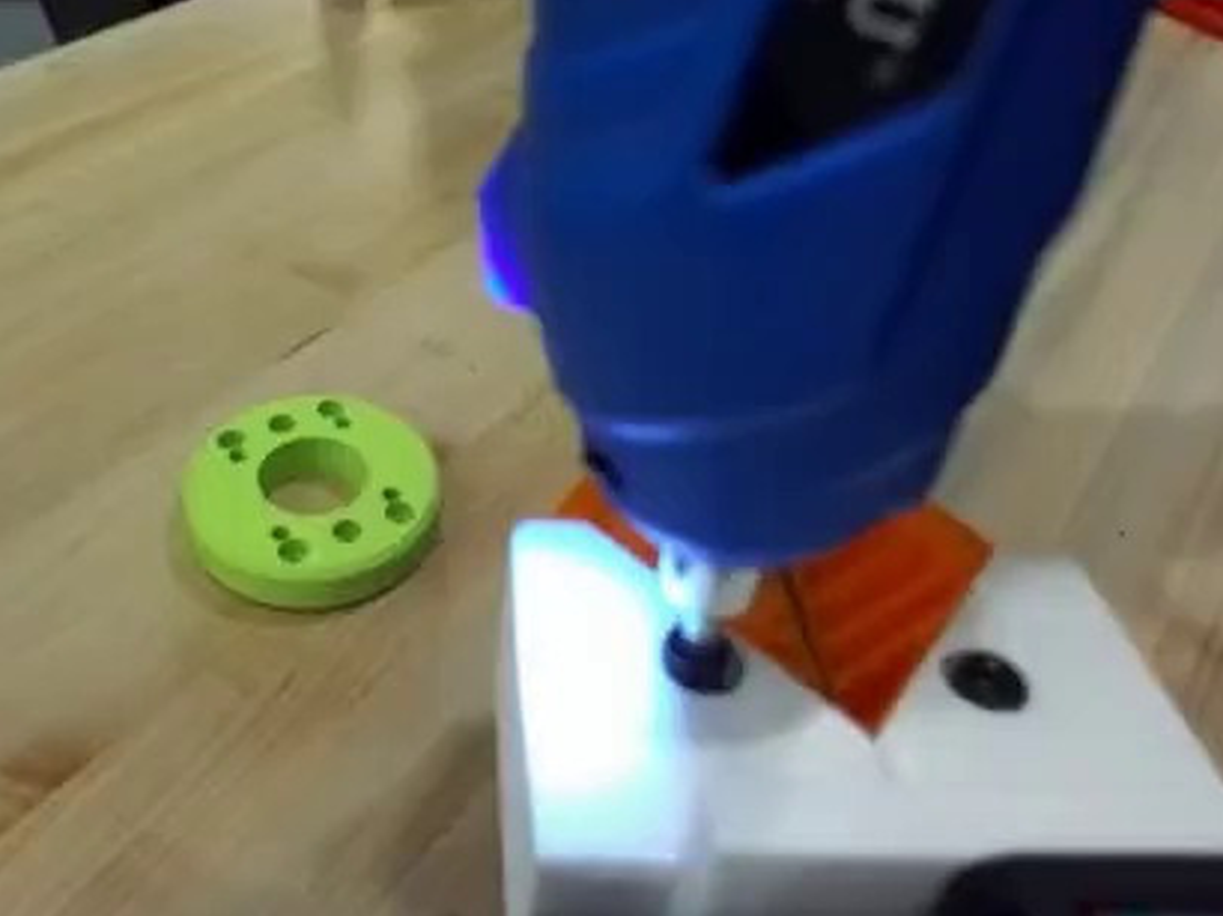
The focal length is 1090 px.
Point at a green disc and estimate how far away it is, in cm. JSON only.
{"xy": [311, 487], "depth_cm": 39.7}
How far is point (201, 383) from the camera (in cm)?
44.3
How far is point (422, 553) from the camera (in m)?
0.374
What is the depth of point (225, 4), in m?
0.728
